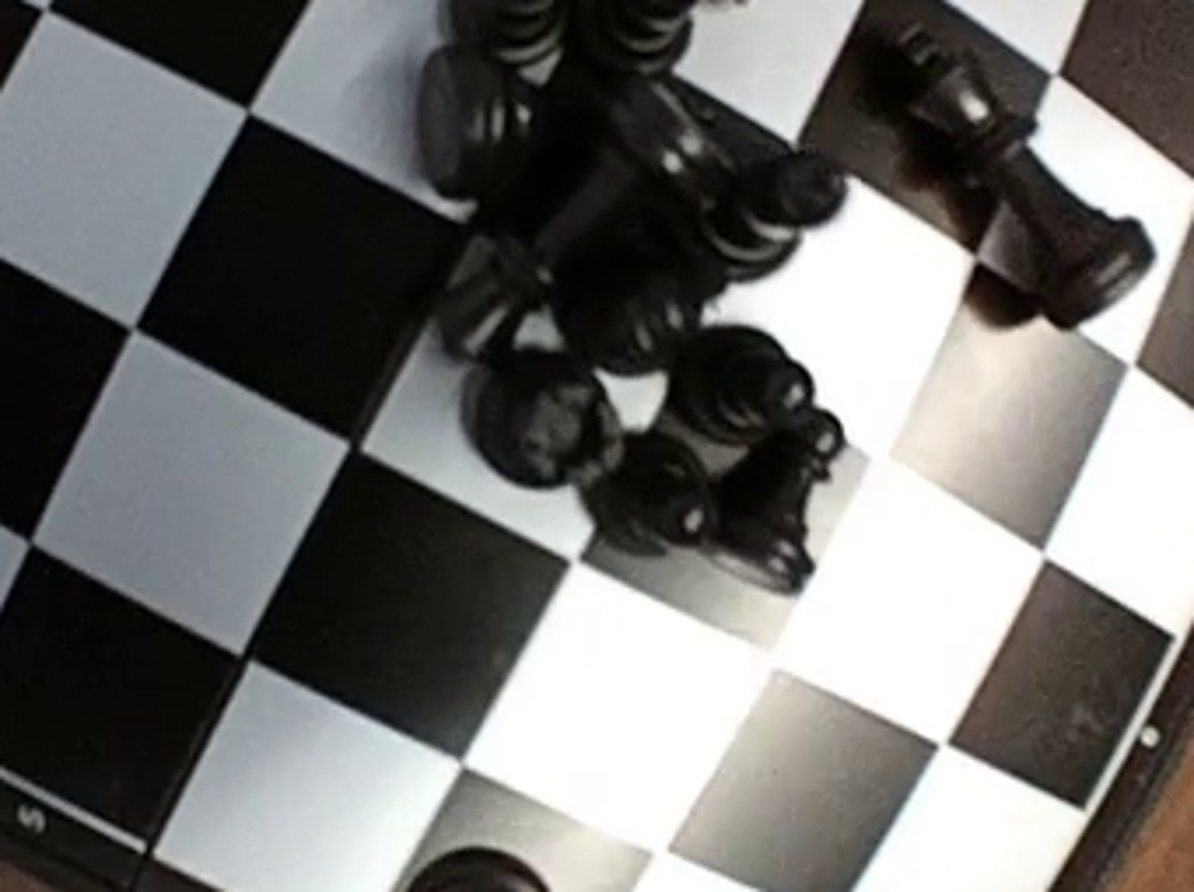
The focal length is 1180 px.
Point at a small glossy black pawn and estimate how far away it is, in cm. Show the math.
Pixel: (656, 501)
Opposite edges: (591, 507), (707, 481)
Size in the image = sqrt((707 - 591)^2 + (507 - 481)^2) = 119 px
Actual size: about 1.5 cm
Distance = focal length * actual size / size in the image = 1180 * 1.5 / 119 = 14.9 cm
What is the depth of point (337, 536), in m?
0.151
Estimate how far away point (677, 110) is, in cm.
12.6
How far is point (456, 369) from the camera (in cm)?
15.0
